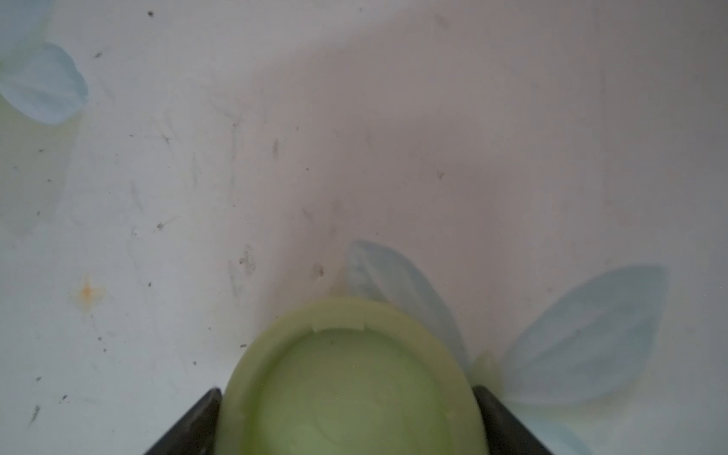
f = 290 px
**Find out if the surface at [21, 242] is farther than 0.087 m from the camera**
Yes.

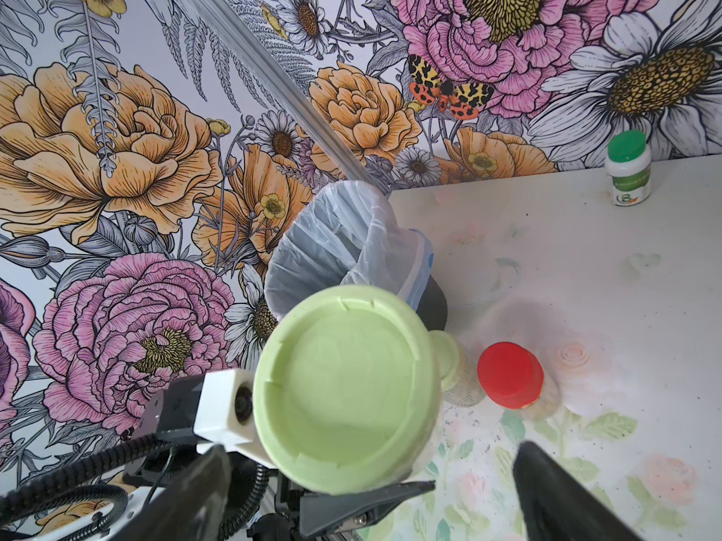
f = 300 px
**Find out if the lid at [344, 388] is farther than 0.2 m from the camera**
No.

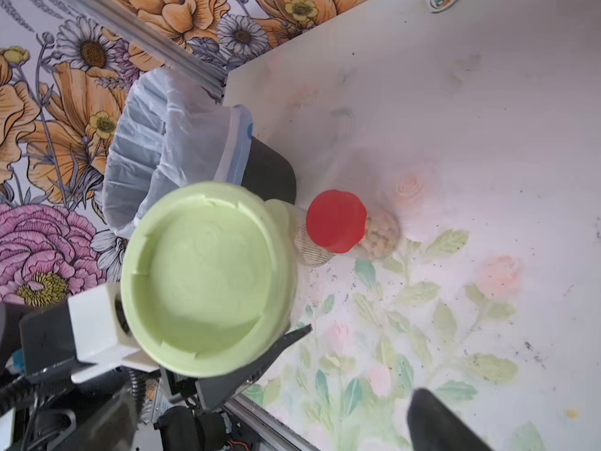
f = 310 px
**Find out if the surface at [365, 281] is farther than 0.68 m from the camera**
No.

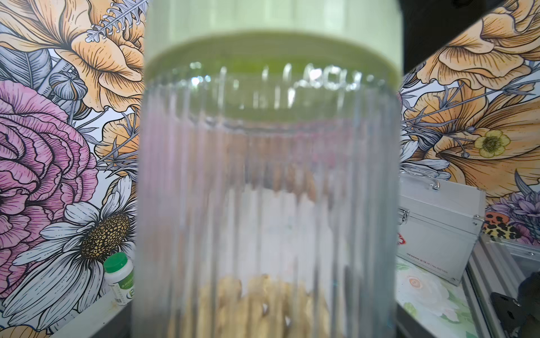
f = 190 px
**Find out if the surface at [465, 243] is farther than 0.2 m from the camera**
Yes.

